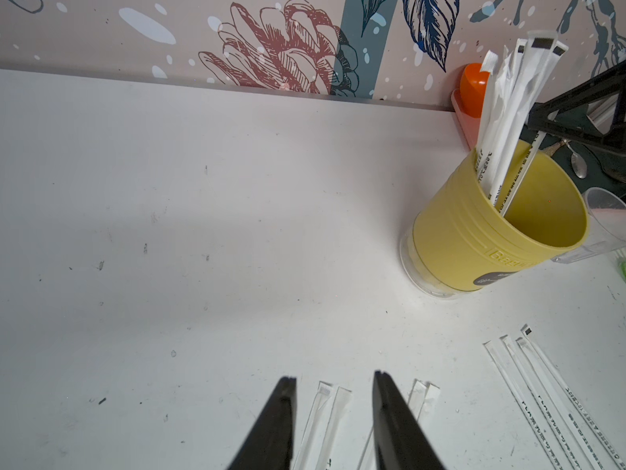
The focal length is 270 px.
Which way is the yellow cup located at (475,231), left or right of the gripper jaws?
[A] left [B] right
B
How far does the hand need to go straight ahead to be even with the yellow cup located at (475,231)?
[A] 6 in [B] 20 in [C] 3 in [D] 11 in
A
